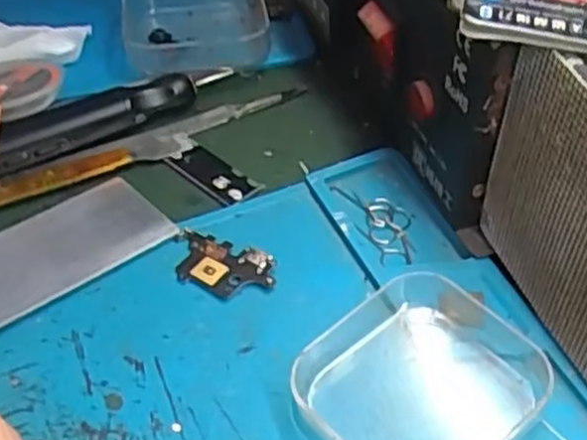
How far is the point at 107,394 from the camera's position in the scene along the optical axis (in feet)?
0.765

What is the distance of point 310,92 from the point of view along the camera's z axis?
338 mm

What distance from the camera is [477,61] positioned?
0.217 m

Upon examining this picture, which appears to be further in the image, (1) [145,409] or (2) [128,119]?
(2) [128,119]

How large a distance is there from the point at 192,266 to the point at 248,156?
0.066 m

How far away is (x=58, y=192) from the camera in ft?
0.983

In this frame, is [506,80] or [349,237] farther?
[349,237]

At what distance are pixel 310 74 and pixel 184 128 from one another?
0.208 ft

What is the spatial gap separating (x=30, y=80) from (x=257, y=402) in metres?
0.176

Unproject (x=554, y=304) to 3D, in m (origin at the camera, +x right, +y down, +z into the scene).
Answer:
(0.083, 0.026, 0.228)

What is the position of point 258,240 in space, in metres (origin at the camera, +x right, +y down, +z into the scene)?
(-0.012, 0.008, 0.273)

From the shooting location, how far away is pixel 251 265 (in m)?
0.263

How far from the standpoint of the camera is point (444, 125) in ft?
0.814

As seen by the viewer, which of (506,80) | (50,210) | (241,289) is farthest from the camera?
(50,210)

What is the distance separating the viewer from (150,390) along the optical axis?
0.234 metres

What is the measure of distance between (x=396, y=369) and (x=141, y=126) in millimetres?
156

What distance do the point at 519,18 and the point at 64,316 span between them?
0.561ft

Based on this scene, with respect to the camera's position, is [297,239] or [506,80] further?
[297,239]

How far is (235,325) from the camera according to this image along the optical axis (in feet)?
0.819

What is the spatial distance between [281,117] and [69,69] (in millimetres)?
96

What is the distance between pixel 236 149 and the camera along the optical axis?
0.318 metres

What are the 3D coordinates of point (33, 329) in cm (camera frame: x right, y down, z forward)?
(-8.5, 3.7, 25.3)

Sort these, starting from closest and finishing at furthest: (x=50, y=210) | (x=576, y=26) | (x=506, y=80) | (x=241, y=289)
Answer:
(x=576, y=26)
(x=506, y=80)
(x=241, y=289)
(x=50, y=210)
